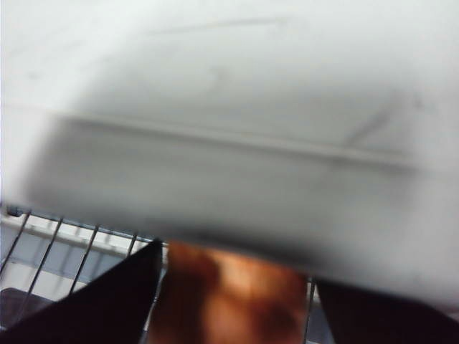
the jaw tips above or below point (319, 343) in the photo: above
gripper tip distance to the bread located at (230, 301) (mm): 22
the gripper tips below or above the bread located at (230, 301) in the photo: above
